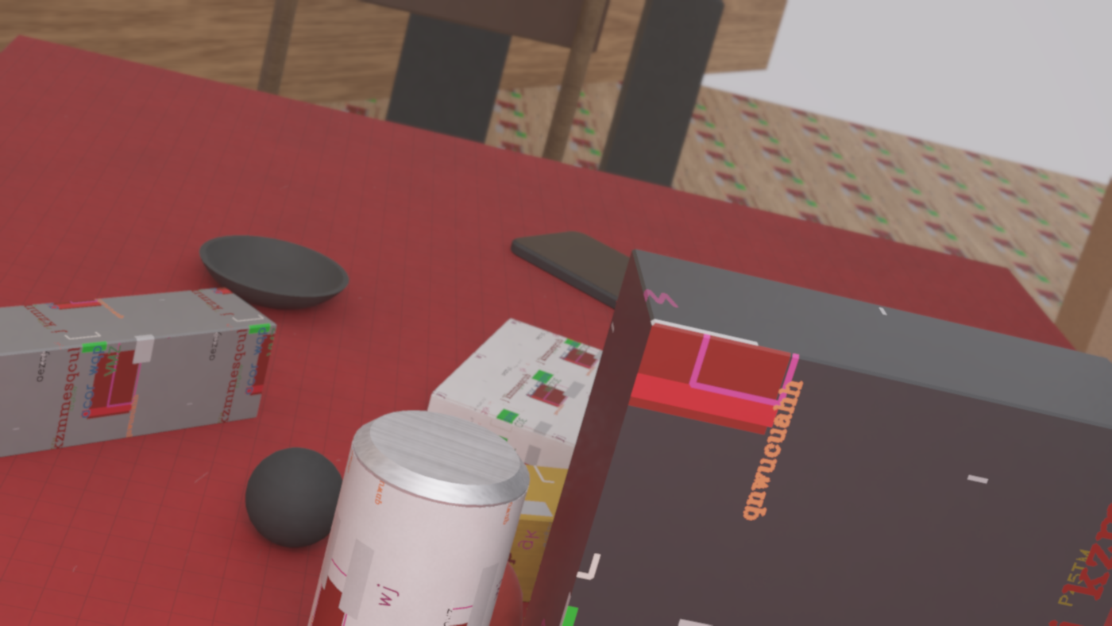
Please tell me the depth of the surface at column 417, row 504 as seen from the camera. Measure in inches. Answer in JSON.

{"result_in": 19.7}

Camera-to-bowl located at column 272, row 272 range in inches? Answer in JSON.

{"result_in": 38.2}

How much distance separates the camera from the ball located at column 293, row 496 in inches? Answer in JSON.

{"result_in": 27.3}

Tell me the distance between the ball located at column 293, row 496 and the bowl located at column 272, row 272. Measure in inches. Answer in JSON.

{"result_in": 11.7}

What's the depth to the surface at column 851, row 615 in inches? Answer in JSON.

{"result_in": 20.4}

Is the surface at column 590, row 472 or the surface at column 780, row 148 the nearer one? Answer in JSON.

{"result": "surface at column 590, row 472"}

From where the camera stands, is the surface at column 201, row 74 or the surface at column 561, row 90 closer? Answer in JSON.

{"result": "surface at column 561, row 90"}

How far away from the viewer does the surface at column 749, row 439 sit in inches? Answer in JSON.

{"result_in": 19.5}

